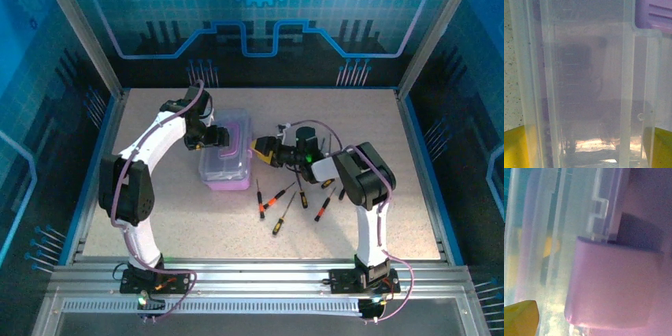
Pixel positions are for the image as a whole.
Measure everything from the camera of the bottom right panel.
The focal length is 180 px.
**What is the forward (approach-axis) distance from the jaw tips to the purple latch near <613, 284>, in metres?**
~0.005 m.

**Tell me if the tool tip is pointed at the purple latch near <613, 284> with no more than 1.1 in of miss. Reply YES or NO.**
YES.

